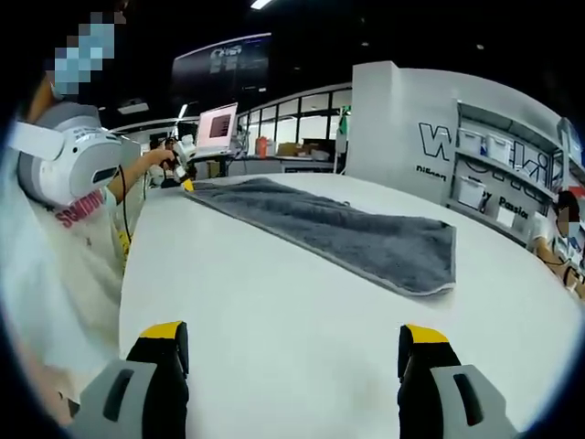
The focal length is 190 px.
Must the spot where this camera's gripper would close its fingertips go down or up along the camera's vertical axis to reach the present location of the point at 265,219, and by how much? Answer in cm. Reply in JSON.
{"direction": "up", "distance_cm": 8.3}

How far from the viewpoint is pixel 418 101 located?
5.965 feet

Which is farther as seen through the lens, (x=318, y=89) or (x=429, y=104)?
(x=318, y=89)

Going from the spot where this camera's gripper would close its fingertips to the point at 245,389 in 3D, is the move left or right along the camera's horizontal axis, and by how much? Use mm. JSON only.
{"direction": "left", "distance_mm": 45}

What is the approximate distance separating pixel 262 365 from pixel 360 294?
13.3 cm

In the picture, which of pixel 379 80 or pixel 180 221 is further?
pixel 379 80

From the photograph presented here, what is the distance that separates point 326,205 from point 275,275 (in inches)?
11.56

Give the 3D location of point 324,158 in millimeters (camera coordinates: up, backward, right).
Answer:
(1176, -2786, 491)

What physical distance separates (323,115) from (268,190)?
4.102 m

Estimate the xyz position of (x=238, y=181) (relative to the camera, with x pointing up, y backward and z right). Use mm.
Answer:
(231, -791, -239)

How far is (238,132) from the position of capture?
4017 millimetres

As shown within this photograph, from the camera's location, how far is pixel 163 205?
1.502 feet

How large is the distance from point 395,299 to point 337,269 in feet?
0.283

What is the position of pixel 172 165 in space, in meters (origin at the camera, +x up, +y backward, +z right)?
(0.228, -0.511, -0.396)

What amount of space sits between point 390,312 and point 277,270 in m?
0.145

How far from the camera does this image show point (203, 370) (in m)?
0.107

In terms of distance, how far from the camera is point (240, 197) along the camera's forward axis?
0.454 metres

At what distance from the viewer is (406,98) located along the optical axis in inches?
74.97

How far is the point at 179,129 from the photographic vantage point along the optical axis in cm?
253.5

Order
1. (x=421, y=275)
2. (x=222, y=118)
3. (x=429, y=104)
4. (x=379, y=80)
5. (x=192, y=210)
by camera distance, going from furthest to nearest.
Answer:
(x=379, y=80), (x=429, y=104), (x=222, y=118), (x=192, y=210), (x=421, y=275)

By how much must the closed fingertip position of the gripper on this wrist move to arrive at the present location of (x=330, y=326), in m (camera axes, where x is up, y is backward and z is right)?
(-0.029, -0.034, 0.023)

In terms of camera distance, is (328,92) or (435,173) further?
(328,92)

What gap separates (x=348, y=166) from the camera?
292.6cm

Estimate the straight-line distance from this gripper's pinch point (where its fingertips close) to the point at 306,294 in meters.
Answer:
0.073

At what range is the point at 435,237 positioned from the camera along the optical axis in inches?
11.91

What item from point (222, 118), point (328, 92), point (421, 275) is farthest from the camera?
point (328, 92)

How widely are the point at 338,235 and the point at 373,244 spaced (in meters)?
0.061
